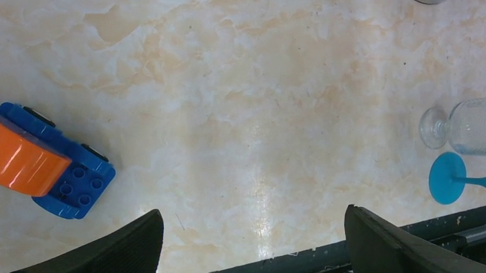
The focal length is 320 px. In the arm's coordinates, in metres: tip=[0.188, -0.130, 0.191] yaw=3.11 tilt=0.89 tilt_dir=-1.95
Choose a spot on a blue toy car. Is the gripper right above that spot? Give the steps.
Blue toy car: pixel (70, 199)
Spot straight below the gripper: (187, 184)
Gap right in the picture ≈ -0.098 m
Gap up in the picture ≈ -0.007 m
Picture right, in the arm's axes = (cos(yaw), sin(yaw)) = (cos(3.11), sin(3.11)) = (-1.000, 0.032)
Picture up, in the arm's axes = (-sin(yaw), cos(yaw)) = (-0.032, -1.000)
Move = gap right * picture right + gap up * picture up = -0.098 * (-1.000, 0.032) + (-0.007) * (-0.032, -1.000) = (0.098, 0.004) m
Goal = tip + move = (0.188, -0.130) + (0.098, 0.004) = (0.286, -0.126) m
Distance to move = sqrt(0.098^2 + 0.004^2) = 0.098 m
Lined up (within 0.02 m)? 0.098 >= 0.02, so no
